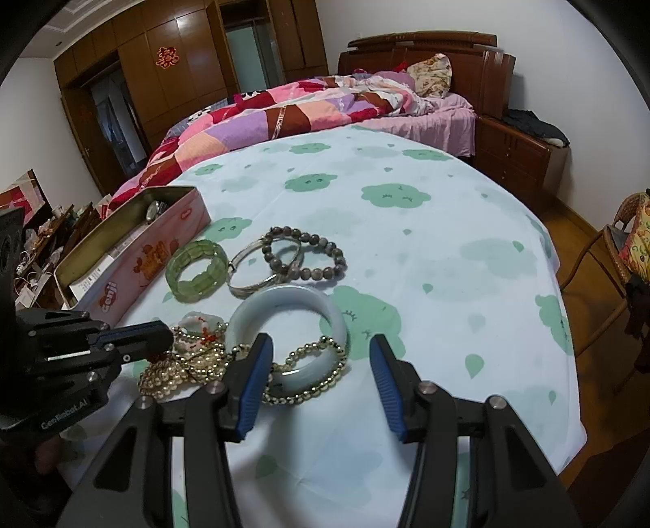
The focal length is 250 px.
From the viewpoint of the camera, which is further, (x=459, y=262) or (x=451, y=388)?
(x=459, y=262)

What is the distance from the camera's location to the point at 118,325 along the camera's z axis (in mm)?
183

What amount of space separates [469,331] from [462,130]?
1482 millimetres

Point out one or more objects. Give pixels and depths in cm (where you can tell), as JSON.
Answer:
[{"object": "bed", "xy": [325, 106], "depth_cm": 95.4}, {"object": "jade bangle", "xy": [284, 308]}]

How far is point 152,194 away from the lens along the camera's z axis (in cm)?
31.1

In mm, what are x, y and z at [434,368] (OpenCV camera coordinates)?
(63, 49, 117)

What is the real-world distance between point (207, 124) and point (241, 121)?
254 mm

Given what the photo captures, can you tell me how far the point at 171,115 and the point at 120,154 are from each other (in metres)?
1.532

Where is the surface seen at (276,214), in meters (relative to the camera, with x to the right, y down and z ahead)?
(-0.044, -0.066, 0.256)

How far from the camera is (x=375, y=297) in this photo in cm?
16.2

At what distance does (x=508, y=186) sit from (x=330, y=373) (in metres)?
1.563

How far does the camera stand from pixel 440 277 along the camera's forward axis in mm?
159

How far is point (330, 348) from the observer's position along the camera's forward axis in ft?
0.424

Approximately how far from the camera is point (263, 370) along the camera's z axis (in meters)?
0.100

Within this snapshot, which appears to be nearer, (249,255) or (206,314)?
(206,314)

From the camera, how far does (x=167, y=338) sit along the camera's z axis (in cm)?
14.4

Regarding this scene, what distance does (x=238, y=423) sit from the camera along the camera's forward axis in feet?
0.213

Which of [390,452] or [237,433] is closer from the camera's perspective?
[237,433]
